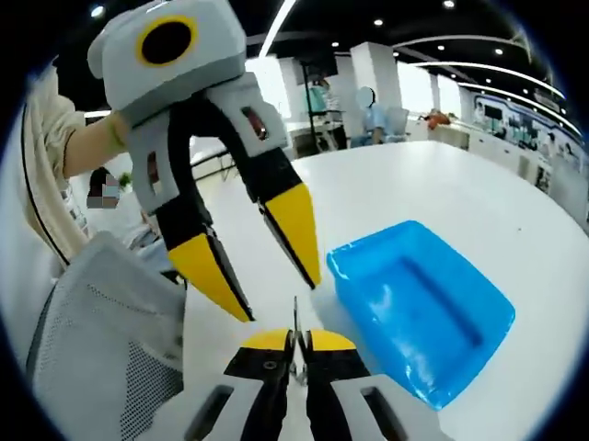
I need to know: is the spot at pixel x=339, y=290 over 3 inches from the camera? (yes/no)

yes

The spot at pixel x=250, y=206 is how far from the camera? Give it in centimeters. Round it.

about 43 centimeters

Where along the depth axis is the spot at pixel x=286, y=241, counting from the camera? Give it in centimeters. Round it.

about 8 centimeters

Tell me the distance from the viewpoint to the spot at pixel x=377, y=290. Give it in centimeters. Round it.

about 19 centimeters

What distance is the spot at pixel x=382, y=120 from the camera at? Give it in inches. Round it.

about 67 inches

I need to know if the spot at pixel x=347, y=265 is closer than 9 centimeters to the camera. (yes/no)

no

